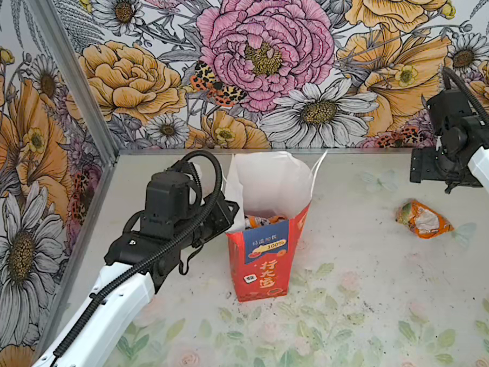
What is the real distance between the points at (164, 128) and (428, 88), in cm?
76.0
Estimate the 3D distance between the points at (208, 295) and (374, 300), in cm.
38.4
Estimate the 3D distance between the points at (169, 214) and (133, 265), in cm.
9.1
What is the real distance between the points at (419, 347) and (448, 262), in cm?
24.7
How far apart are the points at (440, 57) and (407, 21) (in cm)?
14.4
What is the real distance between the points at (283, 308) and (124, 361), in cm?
34.9
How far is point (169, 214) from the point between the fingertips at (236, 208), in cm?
21.7
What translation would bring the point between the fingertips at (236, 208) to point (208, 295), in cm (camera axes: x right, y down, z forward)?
-8.5, 20.7, 14.7
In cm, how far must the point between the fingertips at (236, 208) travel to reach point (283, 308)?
27.7
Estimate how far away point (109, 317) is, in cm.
48.0
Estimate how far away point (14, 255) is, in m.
0.841
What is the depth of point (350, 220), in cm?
109.1
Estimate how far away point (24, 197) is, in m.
0.874
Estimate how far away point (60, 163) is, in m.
1.026
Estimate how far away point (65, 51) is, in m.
0.986
